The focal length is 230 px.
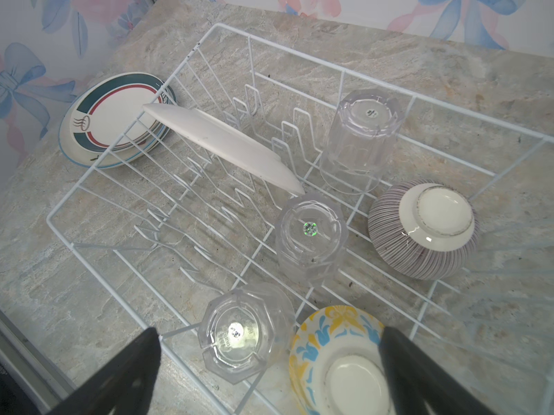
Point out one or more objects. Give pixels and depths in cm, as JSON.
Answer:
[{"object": "purple-striped bowl", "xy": [423, 229], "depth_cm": 23.7}]

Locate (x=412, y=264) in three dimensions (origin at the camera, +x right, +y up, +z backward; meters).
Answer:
(0.142, -0.057, -0.250)

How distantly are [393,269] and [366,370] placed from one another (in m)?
0.13

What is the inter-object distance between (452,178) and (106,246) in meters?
0.53

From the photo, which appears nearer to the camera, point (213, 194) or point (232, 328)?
point (232, 328)

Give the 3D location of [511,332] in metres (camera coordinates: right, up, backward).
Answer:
(0.255, -0.127, -0.262)

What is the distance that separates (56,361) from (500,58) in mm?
793

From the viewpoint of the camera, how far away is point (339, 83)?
414 mm

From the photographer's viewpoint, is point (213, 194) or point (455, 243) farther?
point (213, 194)

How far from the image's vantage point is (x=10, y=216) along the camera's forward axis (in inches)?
16.43

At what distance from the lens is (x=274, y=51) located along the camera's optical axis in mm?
466

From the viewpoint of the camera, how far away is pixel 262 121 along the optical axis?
16.14 inches

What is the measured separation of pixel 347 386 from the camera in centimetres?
20.1

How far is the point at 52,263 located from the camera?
37.1 cm

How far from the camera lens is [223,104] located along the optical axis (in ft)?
1.44

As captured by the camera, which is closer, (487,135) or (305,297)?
(305,297)

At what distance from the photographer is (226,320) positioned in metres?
0.20

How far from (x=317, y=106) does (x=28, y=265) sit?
0.55m
